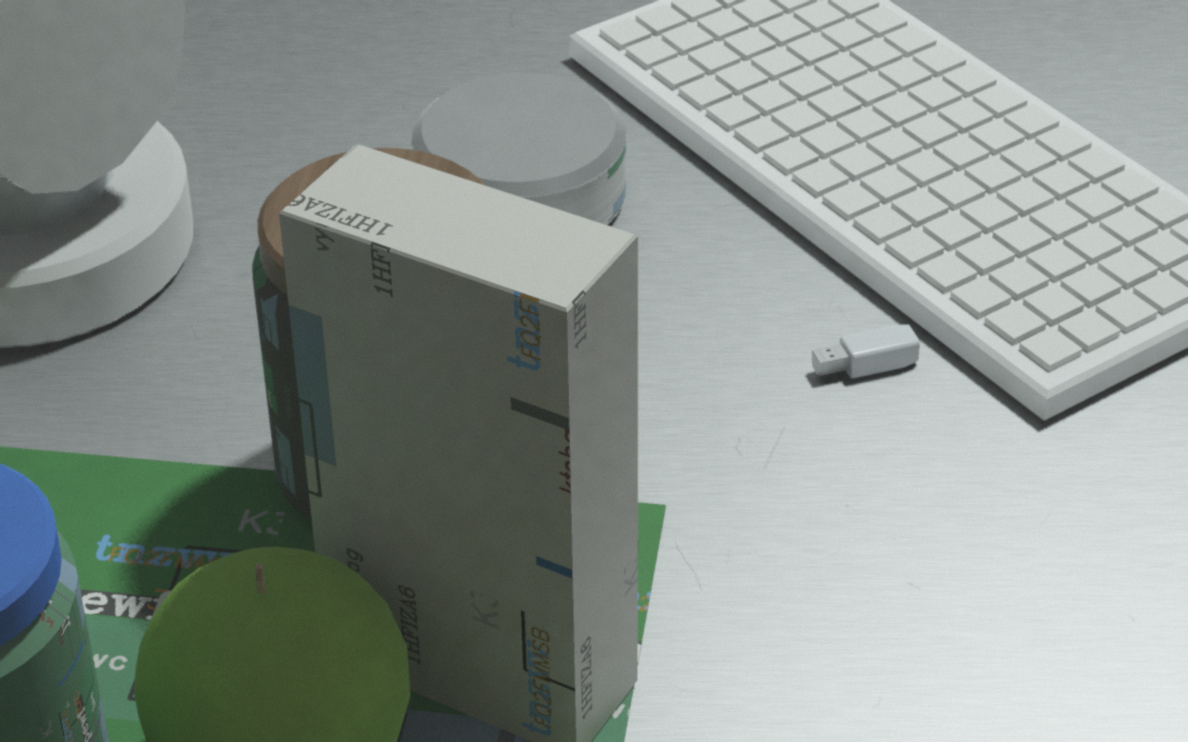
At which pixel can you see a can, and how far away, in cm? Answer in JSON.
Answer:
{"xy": [533, 140], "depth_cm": 101.9}

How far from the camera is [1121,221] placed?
100.4cm

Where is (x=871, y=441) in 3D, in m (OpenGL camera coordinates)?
(0.099, -0.025, -0.931)

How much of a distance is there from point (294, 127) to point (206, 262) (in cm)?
9.8

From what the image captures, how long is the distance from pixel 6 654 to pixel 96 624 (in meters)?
0.190

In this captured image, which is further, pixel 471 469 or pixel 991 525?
pixel 991 525

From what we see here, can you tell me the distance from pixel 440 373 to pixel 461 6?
0.456m

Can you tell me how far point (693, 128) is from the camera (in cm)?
106.4

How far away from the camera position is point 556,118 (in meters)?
1.031

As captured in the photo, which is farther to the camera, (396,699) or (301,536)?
(301,536)

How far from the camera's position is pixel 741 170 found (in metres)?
1.045

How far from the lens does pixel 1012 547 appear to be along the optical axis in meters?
0.887

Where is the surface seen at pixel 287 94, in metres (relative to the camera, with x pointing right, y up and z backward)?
(-0.131, 0.118, -1.110)

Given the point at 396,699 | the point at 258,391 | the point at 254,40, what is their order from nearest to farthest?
the point at 396,699 → the point at 258,391 → the point at 254,40

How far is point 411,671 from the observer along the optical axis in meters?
0.829

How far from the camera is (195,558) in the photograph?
0.885 m

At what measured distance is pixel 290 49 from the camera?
1.137 metres

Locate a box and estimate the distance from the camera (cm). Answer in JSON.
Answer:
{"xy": [474, 432], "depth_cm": 74.6}

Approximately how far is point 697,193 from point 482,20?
16.2 cm
